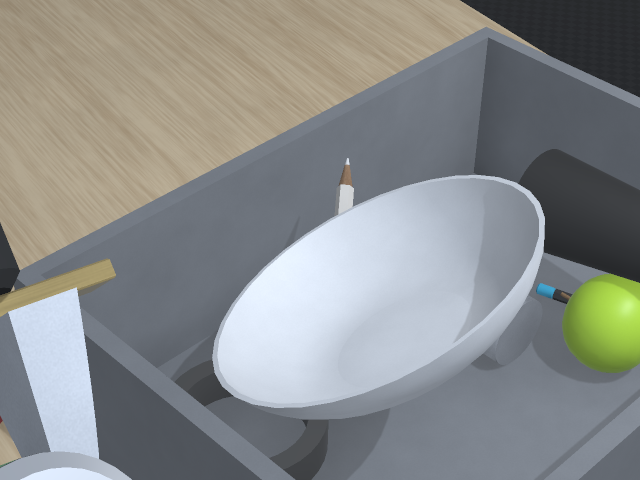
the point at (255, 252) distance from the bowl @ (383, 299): 12.8cm.
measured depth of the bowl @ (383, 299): 71.7cm.
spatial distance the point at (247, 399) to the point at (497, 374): 23.0cm.
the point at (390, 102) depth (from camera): 84.7cm.
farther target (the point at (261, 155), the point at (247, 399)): The point at (261, 155).
